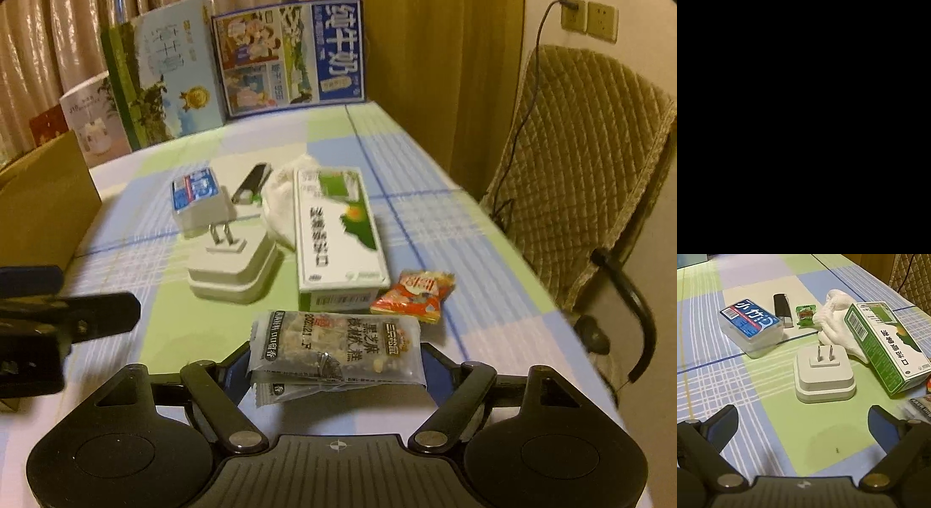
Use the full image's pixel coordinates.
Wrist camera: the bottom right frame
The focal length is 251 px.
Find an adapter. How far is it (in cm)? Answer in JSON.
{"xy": [825, 375], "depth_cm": 25.3}
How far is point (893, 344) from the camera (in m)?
0.26
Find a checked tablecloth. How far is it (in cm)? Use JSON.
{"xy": [683, 336], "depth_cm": 33.2}
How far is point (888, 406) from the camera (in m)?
0.26
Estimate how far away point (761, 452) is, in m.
0.21
